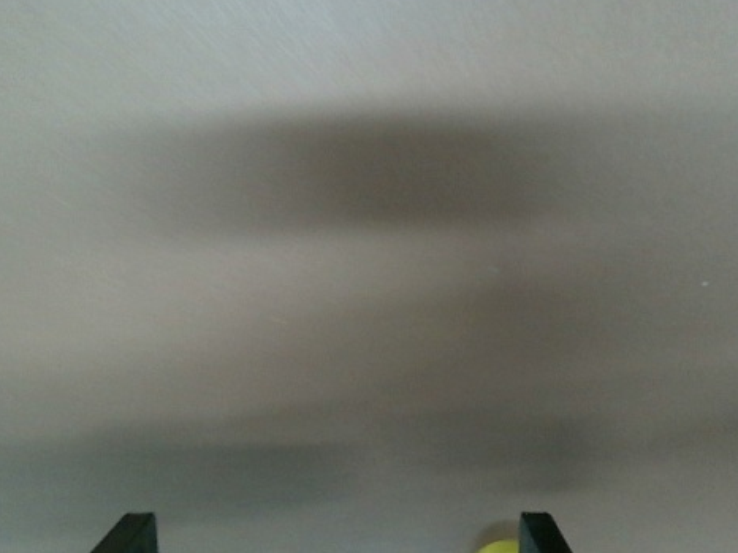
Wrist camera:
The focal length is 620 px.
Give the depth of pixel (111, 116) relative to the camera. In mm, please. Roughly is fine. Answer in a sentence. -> From the lens, pixel (111, 116) is about 162 millimeters away.
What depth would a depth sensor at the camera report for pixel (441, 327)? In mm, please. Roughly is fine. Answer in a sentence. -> Seen from the camera, pixel (441, 327) lies at a depth of 182 millimeters.
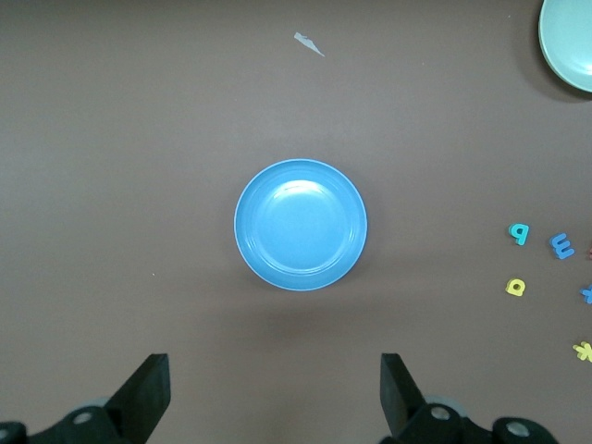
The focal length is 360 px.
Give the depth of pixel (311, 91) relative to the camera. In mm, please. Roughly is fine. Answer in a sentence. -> From the lens, pixel (311, 91) is about 541 millimeters away.
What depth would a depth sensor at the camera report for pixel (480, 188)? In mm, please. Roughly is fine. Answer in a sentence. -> Seen from the camera, pixel (480, 188) lies at a depth of 546 millimeters.
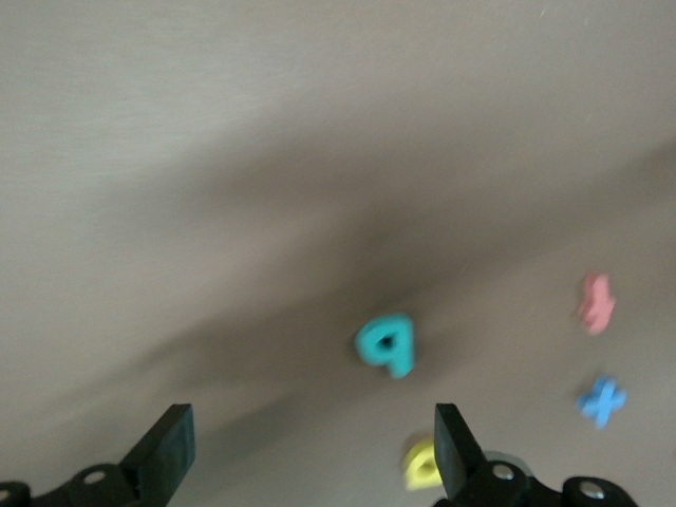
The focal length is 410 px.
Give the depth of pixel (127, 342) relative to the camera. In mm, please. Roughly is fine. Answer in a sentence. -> From the lens, pixel (127, 342) is about 192 millimeters away.
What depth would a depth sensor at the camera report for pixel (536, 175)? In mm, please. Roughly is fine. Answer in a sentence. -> Seen from the camera, pixel (536, 175) lies at a depth of 209 millimeters.
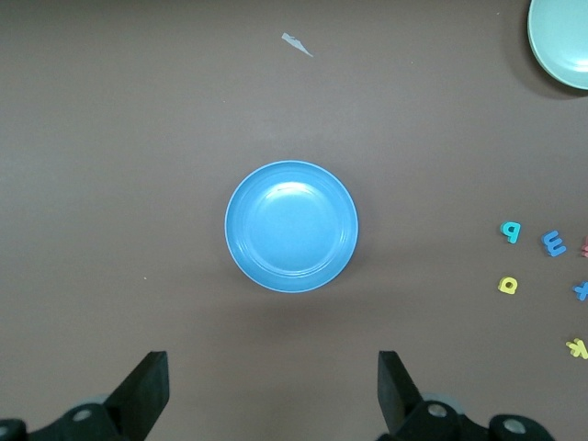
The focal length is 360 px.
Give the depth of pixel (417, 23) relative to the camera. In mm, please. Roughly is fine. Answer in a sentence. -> From the lens, pixel (417, 23) is about 519 millimeters away.
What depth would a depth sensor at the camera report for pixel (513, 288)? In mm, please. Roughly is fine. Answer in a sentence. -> Seen from the camera, pixel (513, 288) lies at a depth of 548 millimeters.
